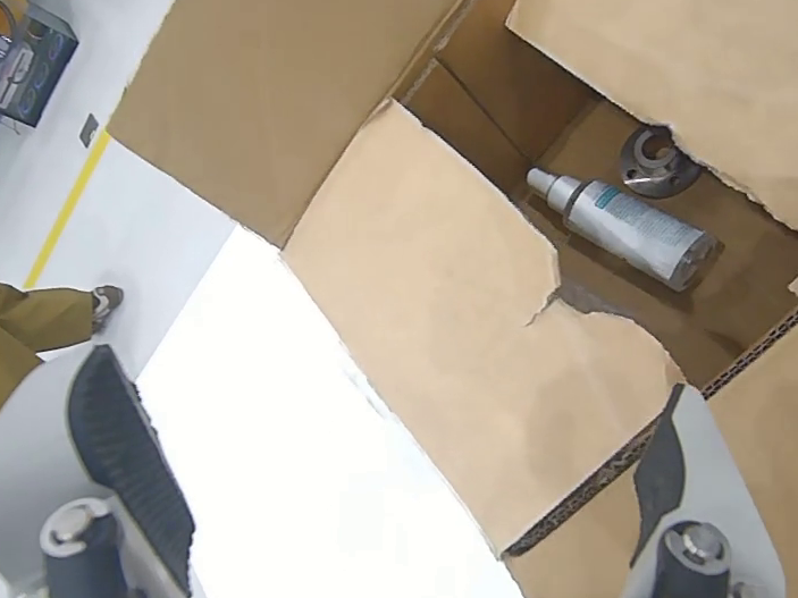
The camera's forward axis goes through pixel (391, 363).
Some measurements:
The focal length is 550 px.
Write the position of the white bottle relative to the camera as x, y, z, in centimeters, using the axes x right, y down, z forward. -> (16.2, -7.6, 34.2)
